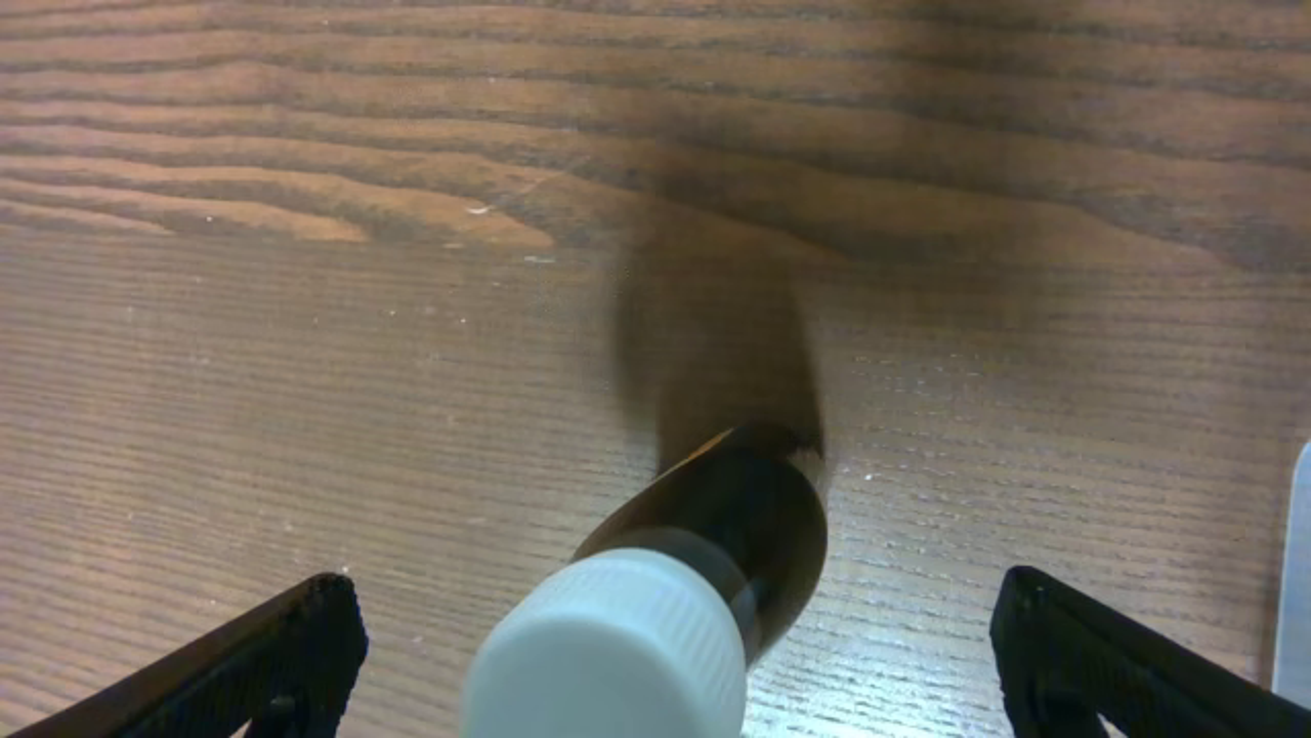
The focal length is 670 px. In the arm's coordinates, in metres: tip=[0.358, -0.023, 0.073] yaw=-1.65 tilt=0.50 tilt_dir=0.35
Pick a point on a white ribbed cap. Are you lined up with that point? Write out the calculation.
White ribbed cap: pixel (613, 657)
Where the gripper would land: (653, 606)
Gap right in the picture ≈ -0.002 m
Gap up in the picture ≈ -0.001 m
Picture right, in the arm's axes = (cos(yaw), sin(yaw)) = (cos(-1.65), sin(-1.65)) = (-0.079, -0.997)
Picture up, in the arm's axes = (-sin(yaw), cos(yaw)) = (0.997, -0.079)
Move = gap right × picture right + gap up × picture up = -0.002 × (-0.079, -0.997) + (-0.001) × (0.997, -0.079) = (-0.001, 0.002) m
Goal = tip + move = (0.358, -0.023) + (-0.001, 0.002) = (0.357, -0.021) m
Length of the move = √((-0.001)² + 0.002²) = 0.002 m
Lined up (within 0.02 m)? 0.002 < 0.02, so yes
